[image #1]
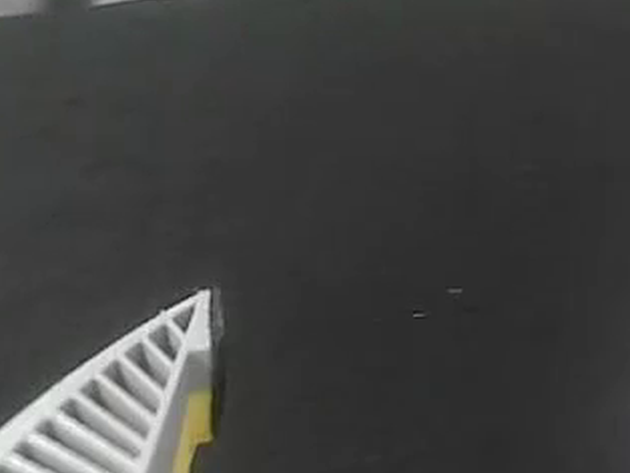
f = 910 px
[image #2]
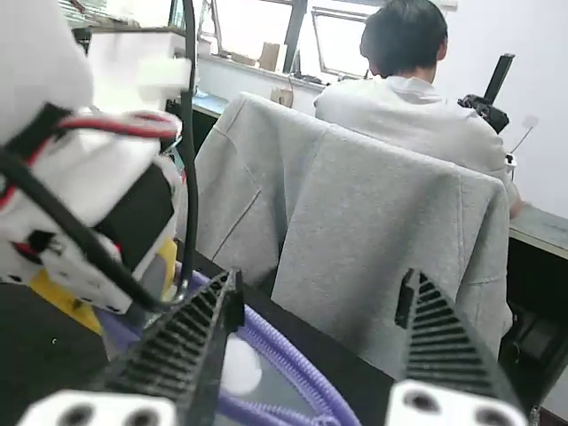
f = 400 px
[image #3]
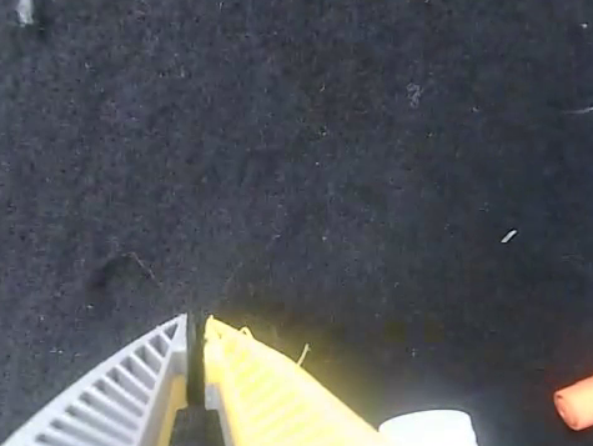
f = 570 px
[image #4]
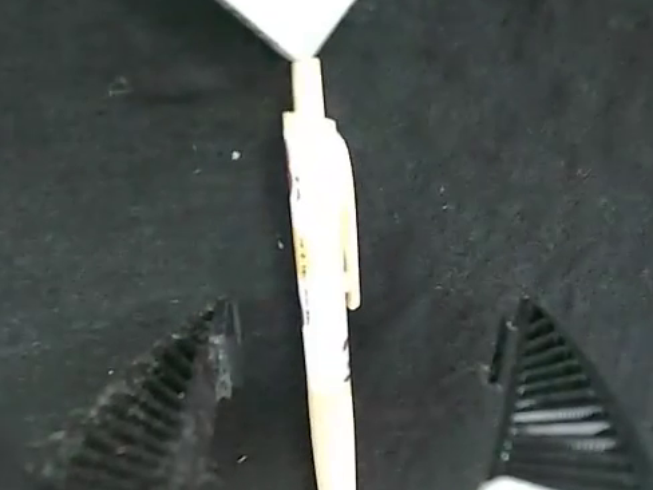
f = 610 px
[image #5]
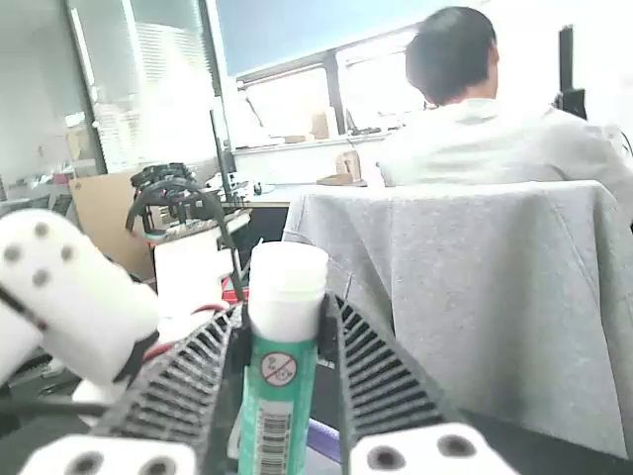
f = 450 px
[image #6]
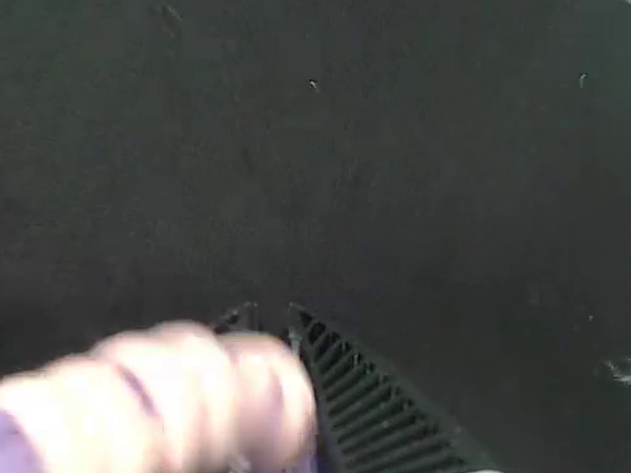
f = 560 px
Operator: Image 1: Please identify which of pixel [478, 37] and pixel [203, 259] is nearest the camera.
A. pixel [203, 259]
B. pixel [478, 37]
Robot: A
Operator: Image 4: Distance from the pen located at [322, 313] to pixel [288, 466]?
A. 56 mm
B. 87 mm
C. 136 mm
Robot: A
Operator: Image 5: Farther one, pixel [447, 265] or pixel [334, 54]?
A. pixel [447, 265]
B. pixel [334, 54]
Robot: B
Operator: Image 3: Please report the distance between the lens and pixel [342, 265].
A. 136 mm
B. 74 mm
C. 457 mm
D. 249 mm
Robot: A
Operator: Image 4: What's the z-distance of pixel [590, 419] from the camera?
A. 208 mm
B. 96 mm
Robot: B
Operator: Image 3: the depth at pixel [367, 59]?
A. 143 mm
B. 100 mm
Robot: A
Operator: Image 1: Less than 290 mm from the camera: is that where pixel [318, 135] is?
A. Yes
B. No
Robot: B
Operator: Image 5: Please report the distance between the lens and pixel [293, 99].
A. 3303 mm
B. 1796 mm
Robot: A
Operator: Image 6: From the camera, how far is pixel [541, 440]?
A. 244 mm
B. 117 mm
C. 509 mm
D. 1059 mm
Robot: A
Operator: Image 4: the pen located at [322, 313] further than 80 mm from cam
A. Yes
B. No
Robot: A
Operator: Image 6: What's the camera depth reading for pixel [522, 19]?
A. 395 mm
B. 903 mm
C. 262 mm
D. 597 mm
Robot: C
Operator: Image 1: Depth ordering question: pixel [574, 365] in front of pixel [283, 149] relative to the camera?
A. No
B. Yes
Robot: B
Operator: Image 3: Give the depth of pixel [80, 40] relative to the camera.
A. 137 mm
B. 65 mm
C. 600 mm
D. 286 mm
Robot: A
